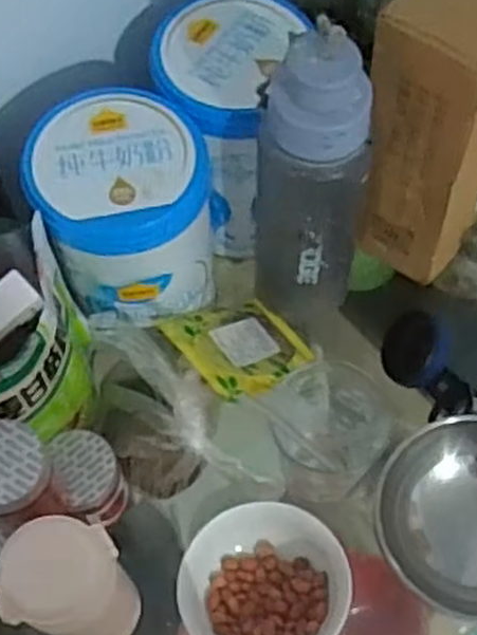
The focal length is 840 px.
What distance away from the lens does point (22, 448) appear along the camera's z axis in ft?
1.760

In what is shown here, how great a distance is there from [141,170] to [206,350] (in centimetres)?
14.9

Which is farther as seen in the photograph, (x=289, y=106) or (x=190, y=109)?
(x=190, y=109)

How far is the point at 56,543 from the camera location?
49.0 cm

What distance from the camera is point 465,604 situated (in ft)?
1.928

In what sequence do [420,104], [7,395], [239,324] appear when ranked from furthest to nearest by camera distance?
[239,324] → [420,104] → [7,395]

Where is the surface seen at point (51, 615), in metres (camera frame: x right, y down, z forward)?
(-0.108, 0.172, 0.479)

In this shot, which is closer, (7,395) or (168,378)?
(7,395)

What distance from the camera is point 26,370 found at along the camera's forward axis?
532 millimetres

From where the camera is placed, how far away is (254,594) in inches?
24.74

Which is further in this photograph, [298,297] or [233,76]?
[298,297]

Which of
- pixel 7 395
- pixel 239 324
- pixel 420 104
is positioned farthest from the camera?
pixel 239 324

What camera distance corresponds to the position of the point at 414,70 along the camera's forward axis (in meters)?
0.586

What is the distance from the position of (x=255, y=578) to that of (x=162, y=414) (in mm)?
145

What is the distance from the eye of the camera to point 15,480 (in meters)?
0.527

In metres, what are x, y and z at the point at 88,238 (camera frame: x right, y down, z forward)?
(-0.103, -0.054, 0.596)

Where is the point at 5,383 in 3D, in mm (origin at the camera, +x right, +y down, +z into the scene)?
(-143, 41, 525)

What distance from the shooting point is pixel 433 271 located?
29.56 inches

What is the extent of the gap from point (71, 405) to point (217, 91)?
25.6 centimetres

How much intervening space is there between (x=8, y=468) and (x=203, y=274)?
23.3 cm

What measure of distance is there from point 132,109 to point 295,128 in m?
0.134

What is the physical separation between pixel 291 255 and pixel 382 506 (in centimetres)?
20.8

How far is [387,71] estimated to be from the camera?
602 mm
